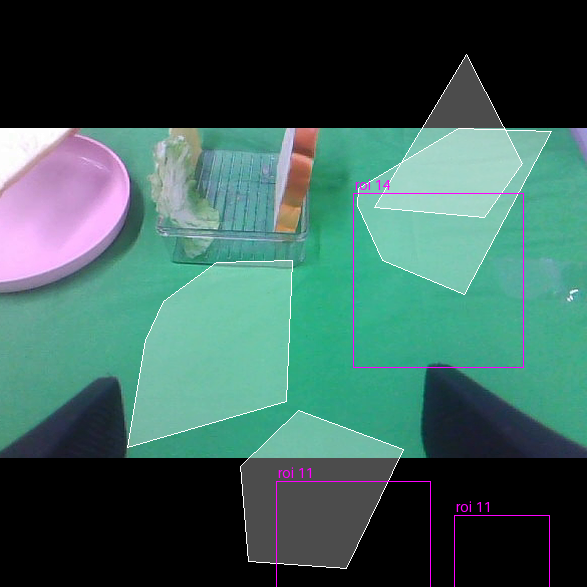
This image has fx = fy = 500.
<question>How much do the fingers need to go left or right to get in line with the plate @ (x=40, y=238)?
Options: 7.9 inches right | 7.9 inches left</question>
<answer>7.9 inches left</answer>
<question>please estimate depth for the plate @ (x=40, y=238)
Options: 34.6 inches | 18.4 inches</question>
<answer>18.4 inches</answer>
